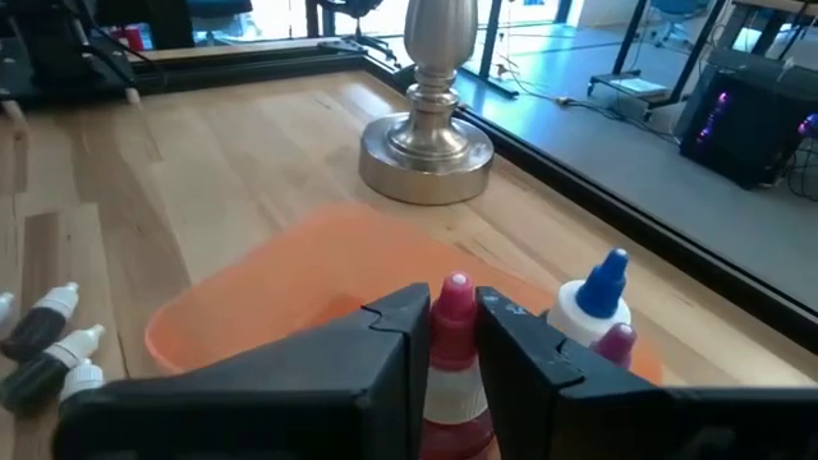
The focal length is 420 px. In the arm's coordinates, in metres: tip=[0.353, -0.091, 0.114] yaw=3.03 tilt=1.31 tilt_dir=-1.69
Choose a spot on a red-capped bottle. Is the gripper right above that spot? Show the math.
Red-capped bottle: pixel (450, 345)
Where the gripper would land: (457, 301)
Offset right in the image ≈ -0.002 m
Offset up in the image ≈ -0.015 m
Image right, in the arm's axes = (cos(yaw), sin(yaw)) = (cos(3.03), sin(3.03)) = (-0.994, 0.111)
Image up, in the arm's axes = (-sin(yaw), cos(yaw)) = (-0.111, -0.994)
Move = offset right × image right + offset up × image up = -0.002 × (-0.994, 0.111) + (-0.015) × (-0.111, -0.994) = (0.004, 0.015) m
New position = tip + move = (0.353, -0.091) + (0.004, 0.015) = (0.357, -0.076) m
Length of the move = √(0.004² + 0.015²) = 0.016 m
Lined up (within 0.02 m)? 0.016 < 0.02, so yes
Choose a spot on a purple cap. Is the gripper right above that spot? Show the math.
Purple cap: pixel (616, 344)
Where the gripper would land: (457, 301)
Offset right in the image ≈ 0.058 m
Offset up in the image ≈ 0.014 m, ignoring height (the point only appears below the landing spot because of the viewpoint)
Image right, in the arm's axes = (cos(yaw), sin(yaw)) = (cos(3.03), sin(3.03)) = (-0.994, 0.111)
Image up, in the arm's axes = (-sin(yaw), cos(yaw)) = (-0.111, -0.994)
Move = offset right × image right + offset up × image up = 0.058 × (-0.994, 0.111) + 0.014 × (-0.111, -0.994) = (-0.059, -0.007) m
New position = tip + move = (0.353, -0.091) + (-0.059, -0.007) = (0.294, -0.098) m
Length of the move = √((-0.059)² + (-0.007)²) = 0.059 m
Lined up (within 0.02 m)? 0.059 ≥ 0.02, so no
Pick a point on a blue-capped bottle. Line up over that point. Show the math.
Blue-capped bottle: pixel (594, 300)
Where the gripper would land: (457, 301)
Offset right in the image ≈ 0.052 m
Offset up in the image ≈ 0.026 m
Image right, in the arm's axes = (cos(yaw), sin(yaw)) = (cos(3.03), sin(3.03)) = (-0.994, 0.111)
Image up, in the arm's axes = (-sin(yaw), cos(yaw)) = (-0.111, -0.994)
Move = offset right × image right + offset up × image up = 0.052 × (-0.994, 0.111) + 0.026 × (-0.111, -0.994) = (-0.055, -0.020) m
New position = tip + move = (0.353, -0.091) + (-0.055, -0.020) = (0.298, -0.111) m
Length of the move = √((-0.055)² + (-0.020)²) = 0.059 m
Already lined up (within 0.02 m)? 0.059 ≥ 0.02, so no
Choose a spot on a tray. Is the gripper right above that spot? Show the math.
Tray: pixel (275, 300)
Where the gripper would land: (457, 301)
Offset right in the image ≈ -0.098 m
Offset up in the image ≈ 0.108 m
Image right, in the arm's axes = (cos(yaw), sin(yaw)) = (cos(3.03), sin(3.03)) = (-0.994, 0.111)
Image up, in the arm's axes = (-sin(yaw), cos(yaw)) = (-0.111, -0.994)
Move = offset right × image right + offset up × image up = -0.098 × (-0.994, 0.111) + 0.108 × (-0.111, -0.994) = (0.085, -0.118) m
New position = tip + move = (0.353, -0.091) + (0.085, -0.118) = (0.438, -0.209) m
Length of the move = √(0.085² + (-0.118)²) = 0.145 m
Lined up (within 0.02 m)? 0.145 ≥ 0.02, so no
